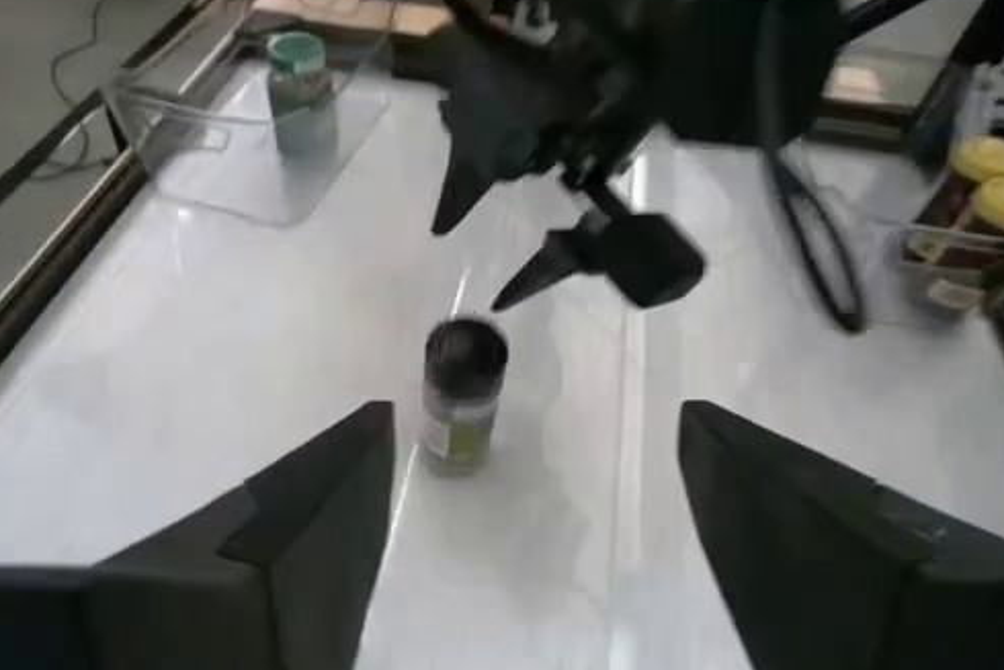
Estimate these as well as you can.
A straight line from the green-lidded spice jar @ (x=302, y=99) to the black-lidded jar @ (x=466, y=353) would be 32cm long.
